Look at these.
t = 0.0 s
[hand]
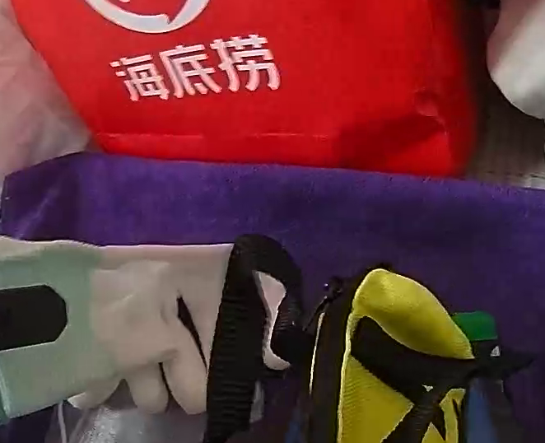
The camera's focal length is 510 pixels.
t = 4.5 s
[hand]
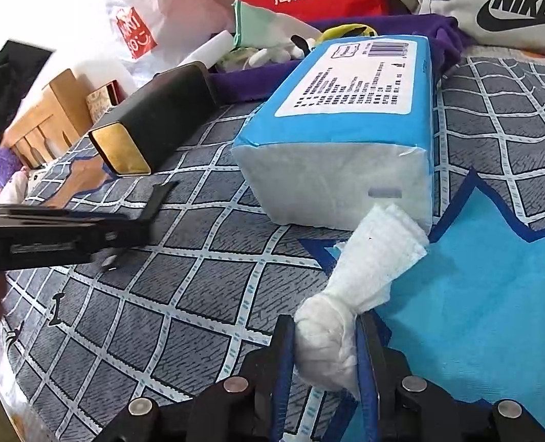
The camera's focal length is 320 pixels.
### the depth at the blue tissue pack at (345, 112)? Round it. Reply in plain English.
The depth at the blue tissue pack at (345, 112) is 5 in.

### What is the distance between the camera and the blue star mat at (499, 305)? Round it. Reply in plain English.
The z-distance from the camera to the blue star mat at (499, 305) is 4 in.

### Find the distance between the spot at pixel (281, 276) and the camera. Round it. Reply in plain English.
The spot at pixel (281, 276) sits 6 in from the camera.

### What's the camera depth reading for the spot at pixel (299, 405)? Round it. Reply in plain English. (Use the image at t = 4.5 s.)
The spot at pixel (299, 405) appears at a camera distance of 4 in.

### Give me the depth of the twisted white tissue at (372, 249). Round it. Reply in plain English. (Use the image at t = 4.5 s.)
The depth of the twisted white tissue at (372, 249) is 5 in.

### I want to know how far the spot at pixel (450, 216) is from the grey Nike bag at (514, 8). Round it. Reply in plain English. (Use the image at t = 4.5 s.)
The real-world distance between the spot at pixel (450, 216) and the grey Nike bag at (514, 8) is approximately 14 in.

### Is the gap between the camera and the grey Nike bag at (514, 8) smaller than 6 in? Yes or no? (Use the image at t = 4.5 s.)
No.

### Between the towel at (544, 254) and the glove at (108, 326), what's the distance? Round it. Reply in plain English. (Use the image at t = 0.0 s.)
Going straight from the towel at (544, 254) to the glove at (108, 326) covers 7 in.

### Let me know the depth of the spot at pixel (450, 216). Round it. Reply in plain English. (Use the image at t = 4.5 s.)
The spot at pixel (450, 216) is at a depth of 5 in.

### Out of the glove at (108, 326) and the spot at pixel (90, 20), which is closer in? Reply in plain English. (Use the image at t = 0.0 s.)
Out of the glove at (108, 326) and the spot at pixel (90, 20), closest to the camera is the glove at (108, 326).

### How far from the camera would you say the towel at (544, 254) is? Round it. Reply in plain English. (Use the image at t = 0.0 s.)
From the lens, the towel at (544, 254) is about 7 in away.

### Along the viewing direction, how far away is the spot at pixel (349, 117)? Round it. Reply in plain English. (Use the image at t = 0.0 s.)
The camera is separated from the spot at pixel (349, 117) by 8 in.

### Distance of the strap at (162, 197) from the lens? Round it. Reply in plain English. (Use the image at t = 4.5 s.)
The strap at (162, 197) lies at roughly 10 in from the camera.

